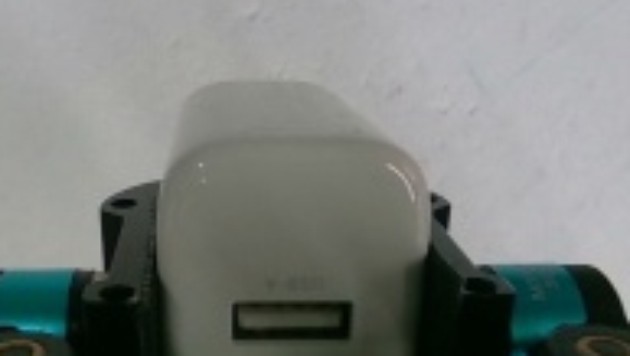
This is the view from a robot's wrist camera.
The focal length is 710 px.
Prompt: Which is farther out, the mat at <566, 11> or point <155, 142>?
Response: the mat at <566, 11>

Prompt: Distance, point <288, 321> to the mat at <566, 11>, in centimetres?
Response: 22.5 centimetres

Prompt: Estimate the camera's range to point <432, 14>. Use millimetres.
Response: 264 millimetres

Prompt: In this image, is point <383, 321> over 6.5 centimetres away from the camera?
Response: yes

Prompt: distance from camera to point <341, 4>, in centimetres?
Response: 25.5 centimetres

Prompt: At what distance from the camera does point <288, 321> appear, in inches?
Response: 3.5 inches

